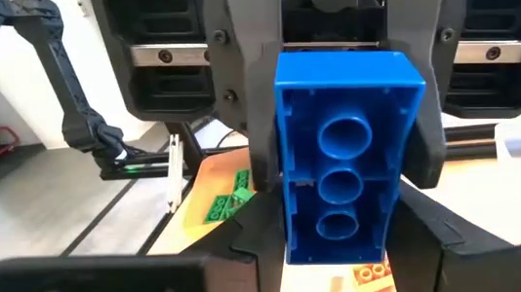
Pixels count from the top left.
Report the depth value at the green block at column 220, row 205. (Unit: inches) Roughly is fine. 21
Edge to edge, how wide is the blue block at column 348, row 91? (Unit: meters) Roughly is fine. 0.03
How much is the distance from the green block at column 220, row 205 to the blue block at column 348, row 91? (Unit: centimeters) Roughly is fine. 51
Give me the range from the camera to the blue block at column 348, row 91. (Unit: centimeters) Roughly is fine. 7
